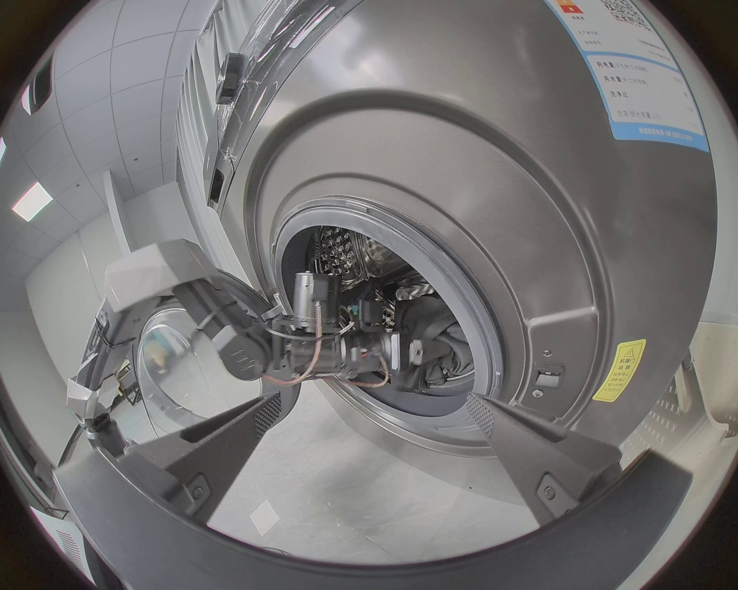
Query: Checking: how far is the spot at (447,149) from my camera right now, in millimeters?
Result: 80 mm from the camera.
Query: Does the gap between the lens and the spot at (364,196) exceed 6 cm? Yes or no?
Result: yes
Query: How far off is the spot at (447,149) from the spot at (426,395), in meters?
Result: Around 0.309 m.
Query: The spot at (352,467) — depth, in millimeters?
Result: Depth: 472 mm.
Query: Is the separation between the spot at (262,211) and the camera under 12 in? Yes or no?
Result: yes
